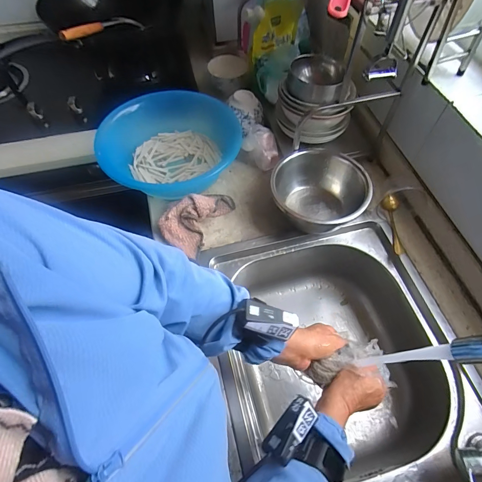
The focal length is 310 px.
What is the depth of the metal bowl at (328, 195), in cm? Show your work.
Opposite edges: (270, 188), (373, 188)
Real size ≈ 21.6 cm
Apparent size = 373 − 270 = 103 px
Depth = focal length × real size ÷ apparent size = 310 × 21.6 ÷ 103 = 65.0 cm
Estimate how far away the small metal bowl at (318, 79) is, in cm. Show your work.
Opposite edges: (285, 79), (343, 79)
Real size ≈ 12.9 cm
Apparent size = 343 − 285 = 58 px
Depth = focal length × real size ÷ apparent size = 310 × 12.9 ÷ 58 = 68.9 cm
